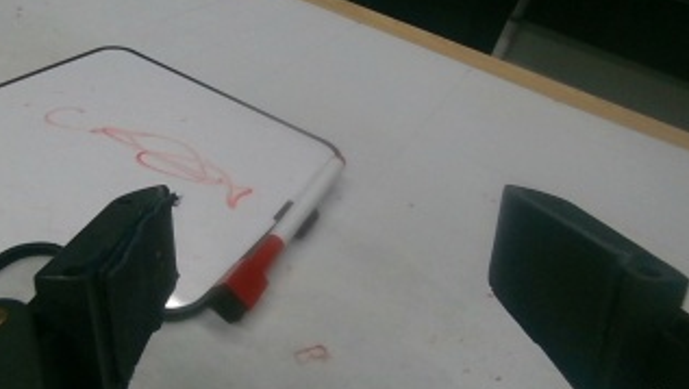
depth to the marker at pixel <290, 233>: 0.24 metres
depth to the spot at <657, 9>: 1.41 metres
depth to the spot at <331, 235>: 0.25 metres
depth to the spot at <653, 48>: 1.46 metres
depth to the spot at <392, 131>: 0.34 metres
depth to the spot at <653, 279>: 0.07 metres
